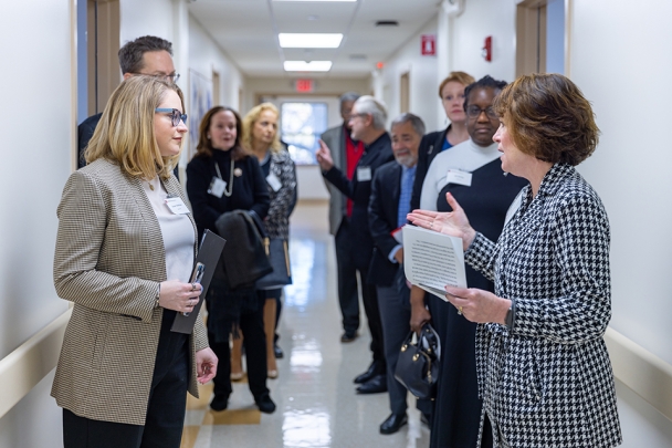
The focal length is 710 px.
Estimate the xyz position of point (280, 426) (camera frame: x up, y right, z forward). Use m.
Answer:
(-1.09, -0.30, 3.83)

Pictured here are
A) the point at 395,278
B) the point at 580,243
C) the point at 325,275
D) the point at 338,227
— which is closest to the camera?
the point at 580,243

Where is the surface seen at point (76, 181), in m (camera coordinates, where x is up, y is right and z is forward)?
(0.11, -0.66, 1.81)

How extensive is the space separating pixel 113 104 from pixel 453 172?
1.29 metres

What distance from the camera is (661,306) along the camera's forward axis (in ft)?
7.14

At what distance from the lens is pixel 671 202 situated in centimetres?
209

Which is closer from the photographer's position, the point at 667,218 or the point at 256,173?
the point at 667,218

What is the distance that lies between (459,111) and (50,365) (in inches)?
79.6

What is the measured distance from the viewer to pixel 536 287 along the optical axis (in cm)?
170

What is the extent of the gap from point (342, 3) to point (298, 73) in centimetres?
844

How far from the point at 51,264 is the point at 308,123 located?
16492 millimetres

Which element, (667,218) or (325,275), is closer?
(667,218)

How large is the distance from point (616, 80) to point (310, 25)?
6.05 meters

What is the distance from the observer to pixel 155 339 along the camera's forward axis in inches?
74.4

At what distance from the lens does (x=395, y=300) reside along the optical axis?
12.3ft

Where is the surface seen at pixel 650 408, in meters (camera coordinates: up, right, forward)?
(-0.58, 0.99, 2.24)

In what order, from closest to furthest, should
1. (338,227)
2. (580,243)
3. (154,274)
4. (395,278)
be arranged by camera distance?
(580,243), (154,274), (395,278), (338,227)

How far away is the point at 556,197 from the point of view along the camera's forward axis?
167 centimetres

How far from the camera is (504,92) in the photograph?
182cm

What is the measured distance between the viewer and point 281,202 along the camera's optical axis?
4961 millimetres

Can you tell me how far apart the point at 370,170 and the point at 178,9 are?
2660mm

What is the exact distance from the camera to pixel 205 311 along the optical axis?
21.5 ft

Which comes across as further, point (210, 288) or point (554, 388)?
point (210, 288)
